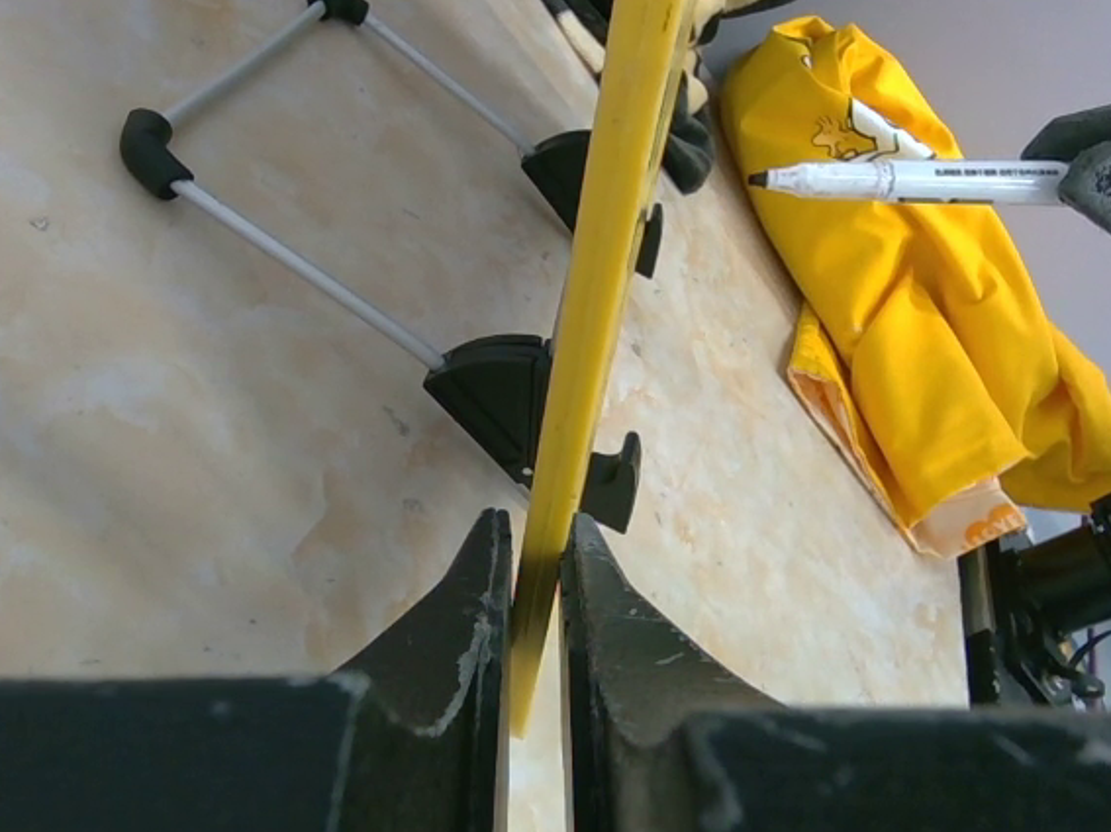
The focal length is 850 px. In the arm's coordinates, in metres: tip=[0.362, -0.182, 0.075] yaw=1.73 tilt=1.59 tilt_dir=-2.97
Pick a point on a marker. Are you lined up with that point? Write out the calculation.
Marker: at (894, 181)
Spot straight below the gripper: (345, 664)
Gap right in the image ≈ 0.055 m
Gap up in the image ≈ 0.089 m
Image right, in the arm's axes = (cos(yaw), sin(yaw)) = (cos(1.73), sin(1.73)) = (-0.159, 0.987)
Image up, in the arm's axes = (-sin(yaw), cos(yaw)) = (-0.987, -0.159)
Move = gap right · image right + gap up · image up = 0.055 · (-0.159, 0.987) + 0.089 · (-0.987, -0.159) = (-0.097, 0.040) m
Goal = tip + move = (0.362, -0.182) + (-0.097, 0.040) = (0.265, -0.142) m
Length of the move = √((-0.097)² + 0.040²) = 0.105 m
Lined up (within 0.02 m)? 0.105 ≥ 0.02, so no
